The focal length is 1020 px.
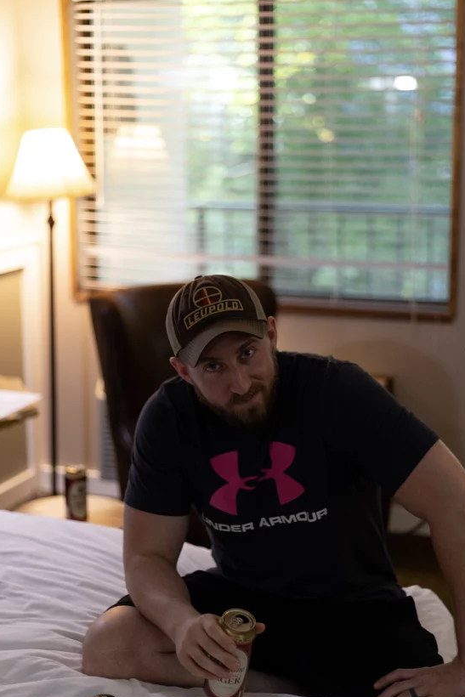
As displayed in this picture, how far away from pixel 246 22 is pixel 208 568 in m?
2.15

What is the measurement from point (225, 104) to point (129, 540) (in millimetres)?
2204

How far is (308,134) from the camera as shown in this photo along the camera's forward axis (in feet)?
11.8

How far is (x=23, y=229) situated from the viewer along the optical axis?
387cm

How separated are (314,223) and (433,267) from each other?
0.46 meters

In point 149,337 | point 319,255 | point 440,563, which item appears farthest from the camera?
point 319,255

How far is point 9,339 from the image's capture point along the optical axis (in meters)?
3.83

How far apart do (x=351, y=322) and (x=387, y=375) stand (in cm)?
23

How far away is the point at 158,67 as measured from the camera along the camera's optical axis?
3750 millimetres

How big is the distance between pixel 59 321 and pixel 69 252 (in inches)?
11.1

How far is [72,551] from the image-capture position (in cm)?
220

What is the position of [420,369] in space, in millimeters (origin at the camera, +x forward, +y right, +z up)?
(3595, 665, -74)

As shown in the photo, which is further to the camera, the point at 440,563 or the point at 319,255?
the point at 319,255

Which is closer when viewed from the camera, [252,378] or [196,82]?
[252,378]

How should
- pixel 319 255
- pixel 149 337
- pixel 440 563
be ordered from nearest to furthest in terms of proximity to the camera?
pixel 440 563
pixel 149 337
pixel 319 255

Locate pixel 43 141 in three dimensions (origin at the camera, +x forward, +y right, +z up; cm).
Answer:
(345, -64, 70)

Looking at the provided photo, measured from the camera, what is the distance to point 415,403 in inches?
143

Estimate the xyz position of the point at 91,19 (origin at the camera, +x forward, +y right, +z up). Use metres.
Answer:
(3.81, -0.53, 1.23)

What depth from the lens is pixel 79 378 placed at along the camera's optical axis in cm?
404

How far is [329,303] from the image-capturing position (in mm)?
3671

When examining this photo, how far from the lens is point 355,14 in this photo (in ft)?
11.3

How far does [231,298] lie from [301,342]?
194 cm

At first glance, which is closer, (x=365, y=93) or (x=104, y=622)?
(x=104, y=622)
